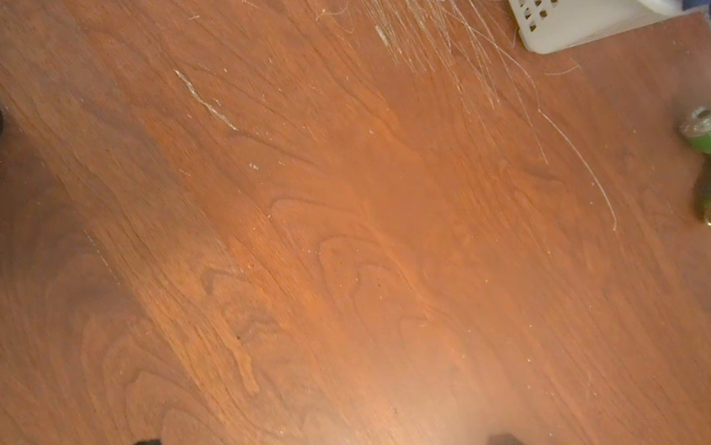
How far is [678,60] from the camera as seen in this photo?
1.290 feet

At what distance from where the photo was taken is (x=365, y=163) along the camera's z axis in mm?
269

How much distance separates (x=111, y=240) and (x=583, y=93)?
389 millimetres

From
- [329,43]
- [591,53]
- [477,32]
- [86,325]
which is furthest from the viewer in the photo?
[591,53]

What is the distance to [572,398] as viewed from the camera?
0.289 m

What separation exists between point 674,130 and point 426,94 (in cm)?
25.7

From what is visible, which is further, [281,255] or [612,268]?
[612,268]

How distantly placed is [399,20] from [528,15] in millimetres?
108

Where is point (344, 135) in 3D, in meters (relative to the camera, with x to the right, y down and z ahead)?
(-0.009, -0.058, 0.268)

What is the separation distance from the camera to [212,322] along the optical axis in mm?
220

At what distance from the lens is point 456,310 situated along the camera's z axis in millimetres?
271

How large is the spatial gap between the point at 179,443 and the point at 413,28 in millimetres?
316

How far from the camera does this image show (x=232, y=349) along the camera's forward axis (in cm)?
22.1

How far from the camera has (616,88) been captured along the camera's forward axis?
360 mm

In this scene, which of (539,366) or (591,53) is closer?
(539,366)

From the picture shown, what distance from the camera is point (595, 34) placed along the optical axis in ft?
1.007

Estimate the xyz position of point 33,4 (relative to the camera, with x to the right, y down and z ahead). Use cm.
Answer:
(-20.0, -12.6, 21.8)

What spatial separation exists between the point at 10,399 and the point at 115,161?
13.3 cm

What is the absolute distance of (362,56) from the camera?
0.284 metres

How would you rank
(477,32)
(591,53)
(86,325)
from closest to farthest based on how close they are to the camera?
(86,325) < (477,32) < (591,53)

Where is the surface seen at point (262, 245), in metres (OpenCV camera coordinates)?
(-0.061, 0.015, 0.237)

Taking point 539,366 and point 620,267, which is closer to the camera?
point 539,366

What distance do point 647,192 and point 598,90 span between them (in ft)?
0.313
